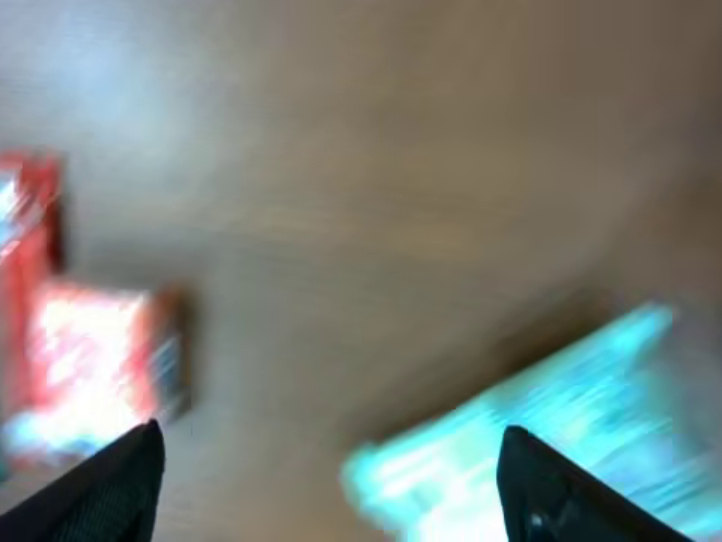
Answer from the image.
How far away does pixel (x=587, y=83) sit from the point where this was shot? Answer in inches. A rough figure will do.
roughly 7 in
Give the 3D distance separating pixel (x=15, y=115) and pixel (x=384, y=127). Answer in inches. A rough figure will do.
roughly 6 in
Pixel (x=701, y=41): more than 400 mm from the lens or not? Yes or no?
no
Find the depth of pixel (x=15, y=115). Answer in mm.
roughly 203 mm
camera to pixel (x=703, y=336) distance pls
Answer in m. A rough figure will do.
roughly 0.19 m
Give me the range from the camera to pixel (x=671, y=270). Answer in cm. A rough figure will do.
roughly 18 cm
